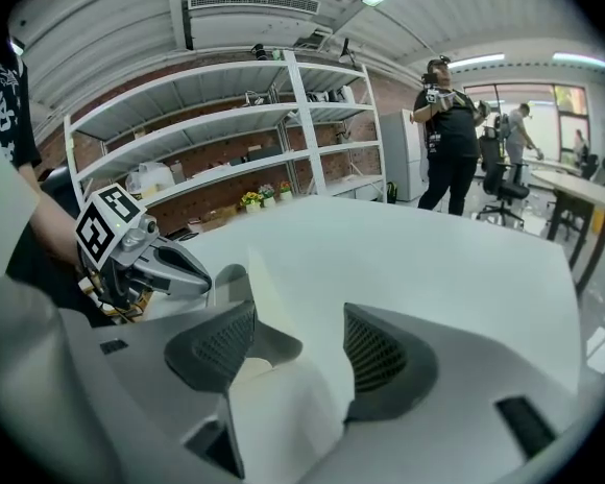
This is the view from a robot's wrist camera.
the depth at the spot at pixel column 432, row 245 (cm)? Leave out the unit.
20.8
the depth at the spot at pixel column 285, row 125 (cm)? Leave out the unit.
157.9
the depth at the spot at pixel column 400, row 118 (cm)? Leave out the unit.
177.6
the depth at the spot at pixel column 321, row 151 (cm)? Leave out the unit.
130.3
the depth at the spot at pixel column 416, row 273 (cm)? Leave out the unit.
17.5
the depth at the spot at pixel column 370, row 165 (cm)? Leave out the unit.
249.0
